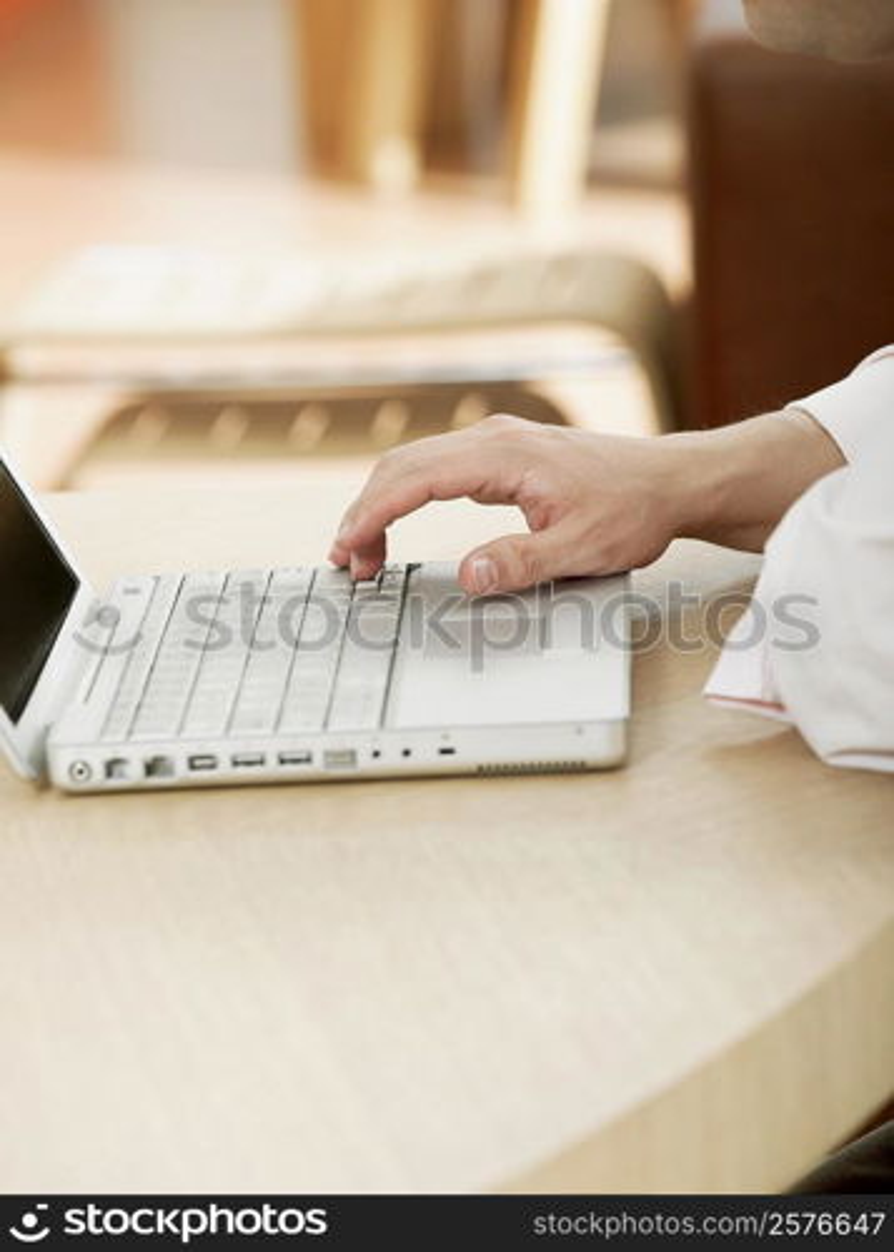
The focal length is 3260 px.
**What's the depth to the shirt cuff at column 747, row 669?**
3.9 feet

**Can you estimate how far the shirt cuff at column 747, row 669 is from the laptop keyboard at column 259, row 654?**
0.6 feet

